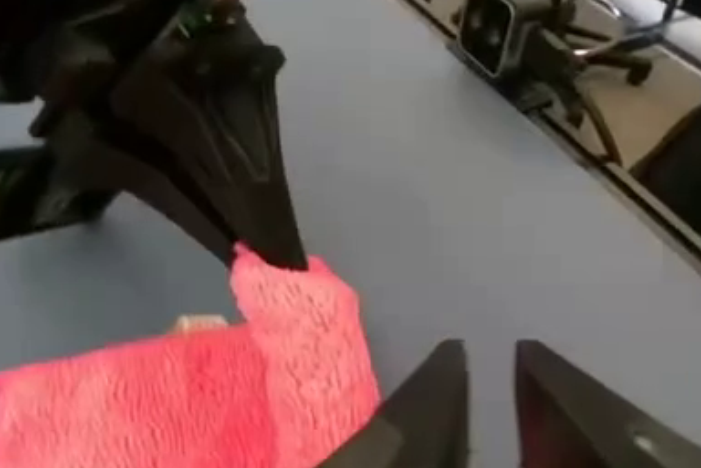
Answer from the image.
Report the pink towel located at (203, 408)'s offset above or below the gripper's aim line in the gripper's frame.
6.3cm down
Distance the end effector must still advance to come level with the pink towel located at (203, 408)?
8.3cm
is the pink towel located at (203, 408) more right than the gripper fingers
No
